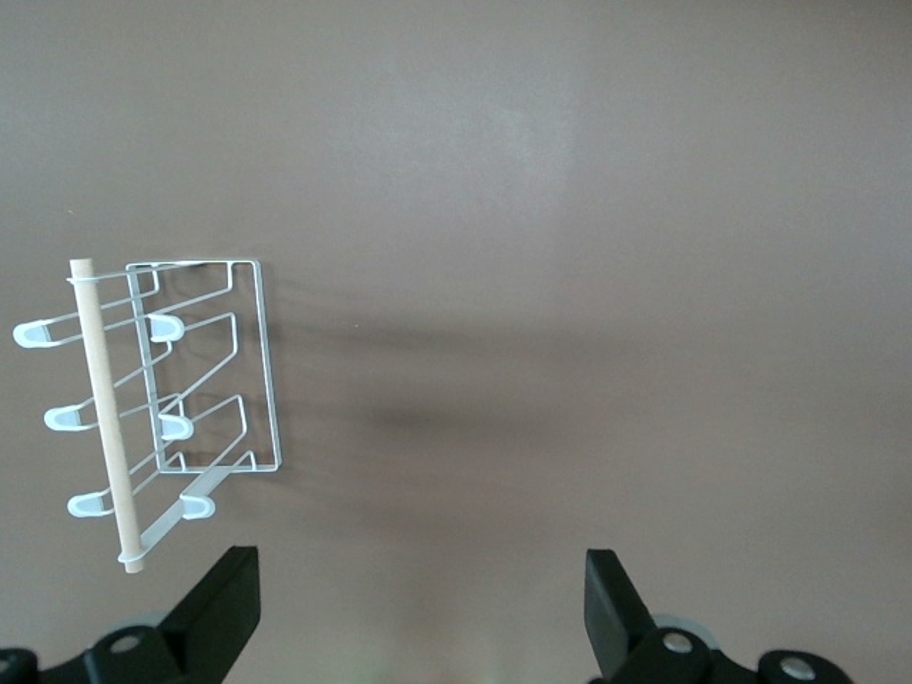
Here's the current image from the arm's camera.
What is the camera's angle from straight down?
13°
